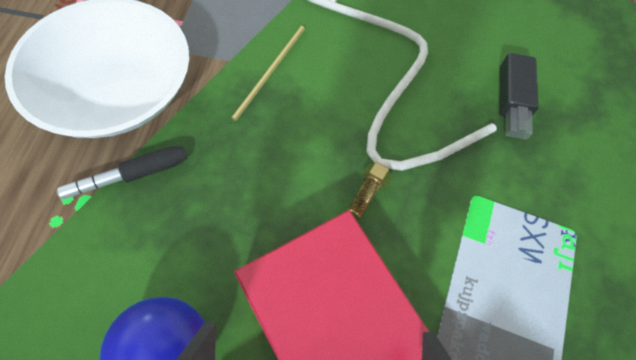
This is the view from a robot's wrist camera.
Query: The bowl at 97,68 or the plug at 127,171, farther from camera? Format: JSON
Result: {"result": "bowl"}
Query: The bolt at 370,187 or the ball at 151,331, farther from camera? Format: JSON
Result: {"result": "bolt"}
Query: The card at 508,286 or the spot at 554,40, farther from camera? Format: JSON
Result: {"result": "spot at 554,40"}
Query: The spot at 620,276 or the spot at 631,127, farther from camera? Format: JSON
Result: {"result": "spot at 631,127"}
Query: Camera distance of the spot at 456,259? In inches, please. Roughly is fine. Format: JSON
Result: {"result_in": 8}
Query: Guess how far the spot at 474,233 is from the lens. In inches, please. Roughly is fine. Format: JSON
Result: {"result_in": 9}
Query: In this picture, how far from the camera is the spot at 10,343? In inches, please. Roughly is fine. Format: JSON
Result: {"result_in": 7}
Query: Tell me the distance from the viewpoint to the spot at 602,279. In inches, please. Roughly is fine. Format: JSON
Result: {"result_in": 8}
